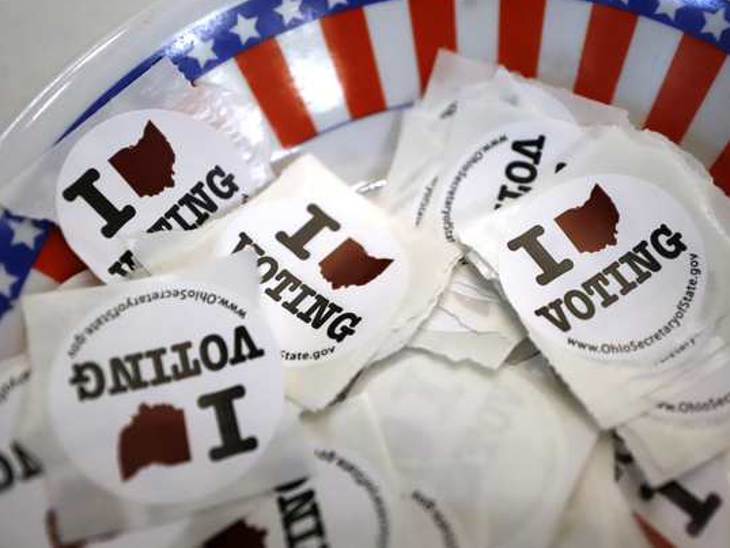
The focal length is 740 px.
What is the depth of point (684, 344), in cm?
15.9
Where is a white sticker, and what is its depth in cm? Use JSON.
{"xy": [167, 392], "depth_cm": 15.5}
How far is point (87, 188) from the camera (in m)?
0.17
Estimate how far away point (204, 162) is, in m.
0.18
